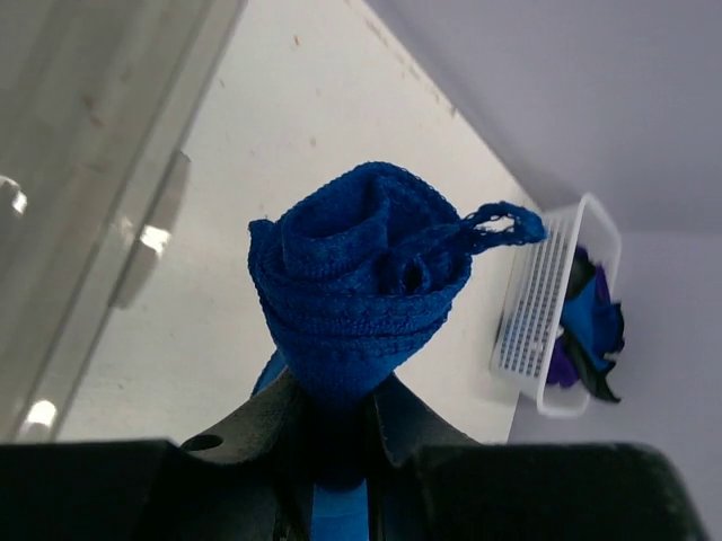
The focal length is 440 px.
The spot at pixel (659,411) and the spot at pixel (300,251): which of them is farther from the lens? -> spot at pixel (659,411)
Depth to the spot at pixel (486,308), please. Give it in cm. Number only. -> 70.0
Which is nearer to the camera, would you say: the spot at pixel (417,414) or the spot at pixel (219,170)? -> spot at pixel (417,414)
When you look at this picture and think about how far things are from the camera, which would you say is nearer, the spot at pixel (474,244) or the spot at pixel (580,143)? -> spot at pixel (474,244)
